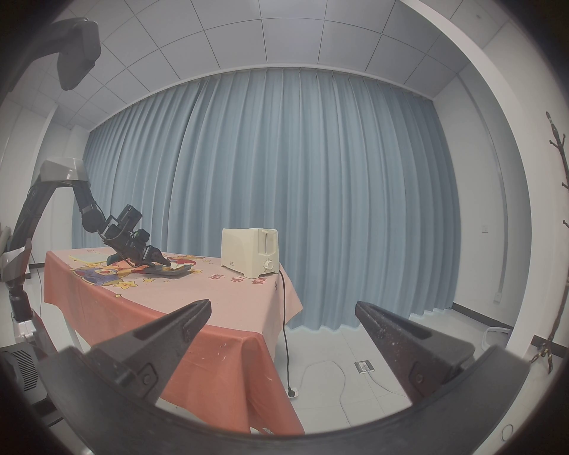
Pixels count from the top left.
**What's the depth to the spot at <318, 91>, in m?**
1.299

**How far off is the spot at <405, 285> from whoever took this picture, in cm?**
125.3

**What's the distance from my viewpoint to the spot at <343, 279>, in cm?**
126.4

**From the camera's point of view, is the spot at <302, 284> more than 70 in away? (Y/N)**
N.

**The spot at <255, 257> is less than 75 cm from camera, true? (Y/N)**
Y.

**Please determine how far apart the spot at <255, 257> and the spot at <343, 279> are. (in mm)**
1053

